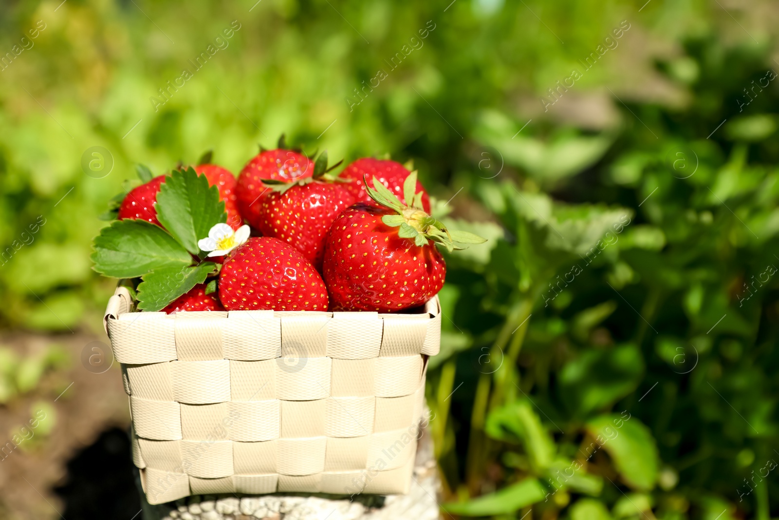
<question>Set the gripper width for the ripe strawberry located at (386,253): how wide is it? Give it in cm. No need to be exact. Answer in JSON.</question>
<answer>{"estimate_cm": 4}</answer>
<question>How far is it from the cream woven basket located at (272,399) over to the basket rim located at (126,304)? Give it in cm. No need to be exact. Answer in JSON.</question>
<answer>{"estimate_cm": 6}</answer>
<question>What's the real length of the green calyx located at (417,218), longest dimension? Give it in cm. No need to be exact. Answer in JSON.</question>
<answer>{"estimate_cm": 4}</answer>
